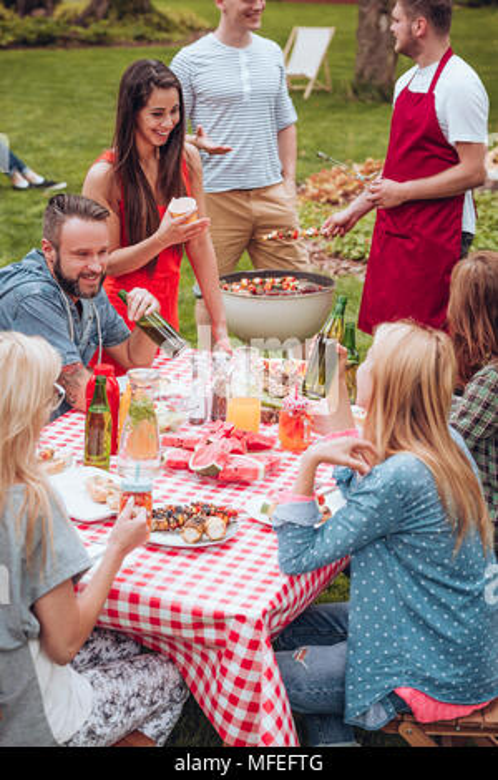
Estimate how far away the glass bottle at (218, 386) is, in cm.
295.7
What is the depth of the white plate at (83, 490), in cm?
242.5
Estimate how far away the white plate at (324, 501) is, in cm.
241.8
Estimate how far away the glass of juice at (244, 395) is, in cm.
304.1
